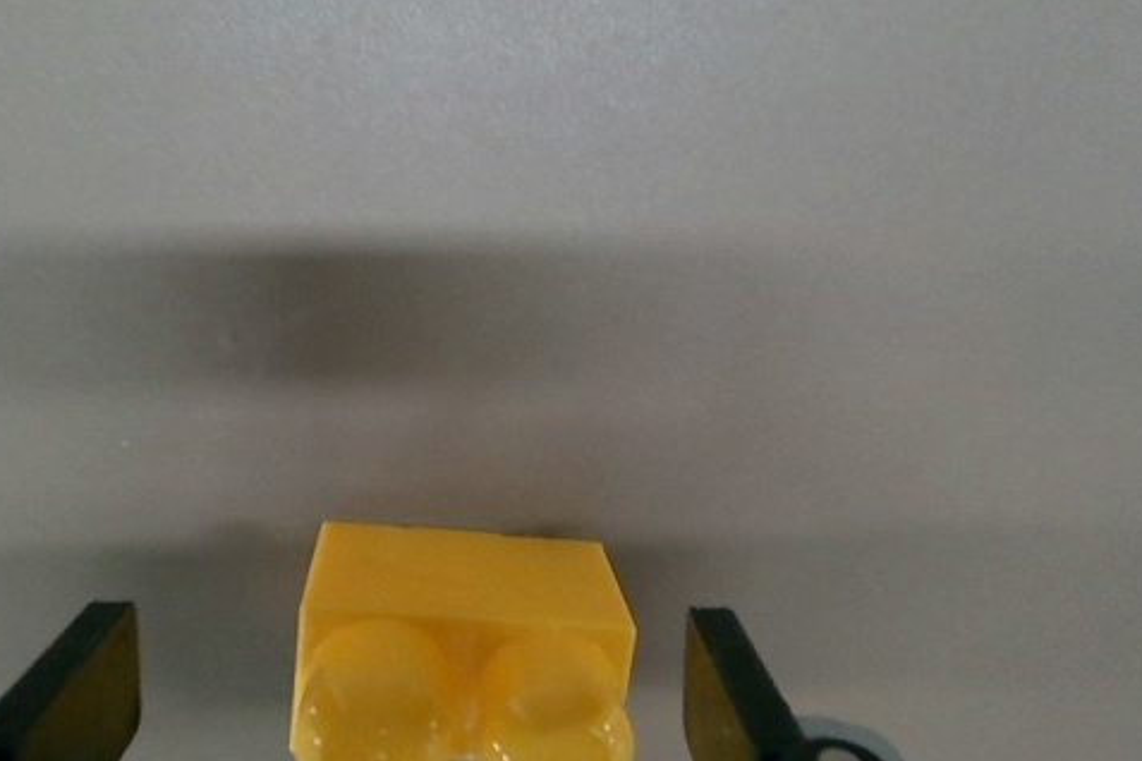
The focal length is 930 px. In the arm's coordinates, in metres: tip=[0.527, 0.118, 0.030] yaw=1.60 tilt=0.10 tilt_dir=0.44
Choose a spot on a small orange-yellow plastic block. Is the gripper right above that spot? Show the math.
Small orange-yellow plastic block: pixel (448, 642)
Going straight down, the gripper lands at: (416, 616)
Error right in the picture ≈ 0.006 m
Error up in the picture ≈ -0.005 m
Picture right, in the arm's axes = (cos(yaw), sin(yaw)) = (cos(1.60), sin(1.60)) = (-0.029, 1.000)
Picture up, in the arm's axes = (-sin(yaw), cos(yaw)) = (-1.000, -0.029)
Move = error right × picture right + error up × picture up = 0.006 × (-0.029, 1.000) + (-0.005) × (-1.000, -0.029) = (0.005, 0.006) m
New position = tip + move = (0.527, 0.118) + (0.005, 0.006) = (0.532, 0.124) m
Length of the move = √(0.005² + 0.006²) = 0.008 m
Lined up (within 0.02 m)? 0.008 < 0.02, so yes
